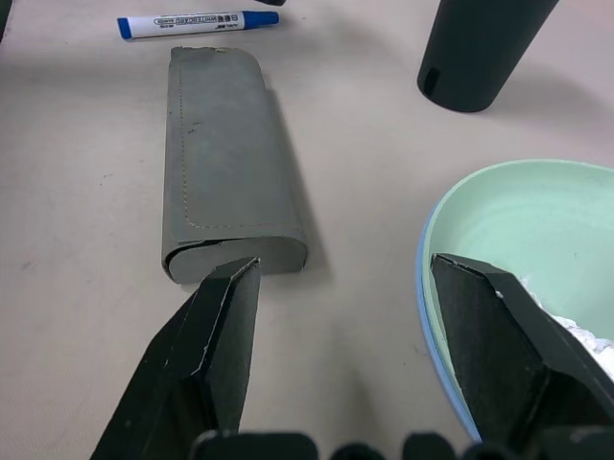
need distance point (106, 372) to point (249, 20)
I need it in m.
0.277 m

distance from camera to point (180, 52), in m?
0.226 m

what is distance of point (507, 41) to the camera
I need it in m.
0.224 m

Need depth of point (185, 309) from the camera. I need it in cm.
7.3 cm

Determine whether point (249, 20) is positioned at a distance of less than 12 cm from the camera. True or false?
False

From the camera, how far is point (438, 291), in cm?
10.4 cm

